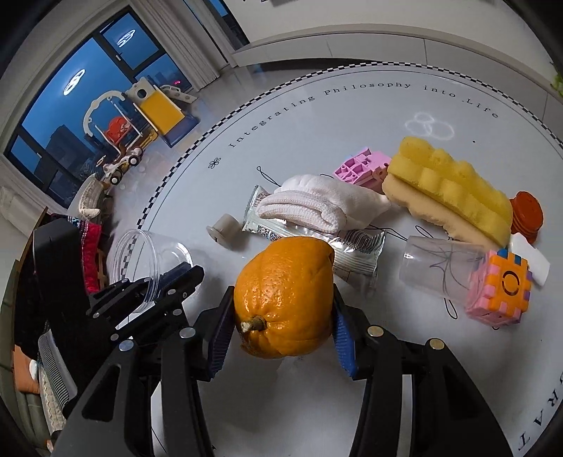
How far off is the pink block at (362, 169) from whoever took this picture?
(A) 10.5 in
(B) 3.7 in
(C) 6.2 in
C

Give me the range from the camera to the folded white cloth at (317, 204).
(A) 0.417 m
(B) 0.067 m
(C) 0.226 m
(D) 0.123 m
D

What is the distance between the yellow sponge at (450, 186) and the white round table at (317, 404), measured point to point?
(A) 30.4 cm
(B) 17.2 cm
B

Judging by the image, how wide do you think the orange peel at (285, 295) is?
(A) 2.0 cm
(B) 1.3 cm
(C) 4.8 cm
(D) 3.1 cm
C

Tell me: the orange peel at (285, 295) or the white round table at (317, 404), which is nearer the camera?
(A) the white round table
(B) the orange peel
B

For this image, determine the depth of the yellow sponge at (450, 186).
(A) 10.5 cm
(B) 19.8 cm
A

